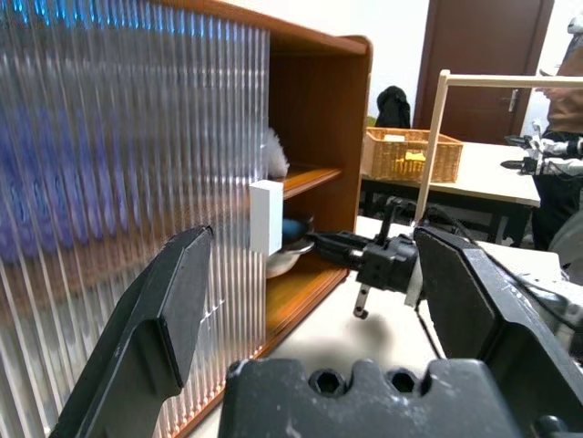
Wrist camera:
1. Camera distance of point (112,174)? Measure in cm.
19 cm
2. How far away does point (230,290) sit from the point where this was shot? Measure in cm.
29 cm
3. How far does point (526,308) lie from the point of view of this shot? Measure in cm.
7 cm
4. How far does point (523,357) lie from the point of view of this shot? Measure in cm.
7 cm
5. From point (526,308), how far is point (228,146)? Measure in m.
0.22 m
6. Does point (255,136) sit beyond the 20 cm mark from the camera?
yes
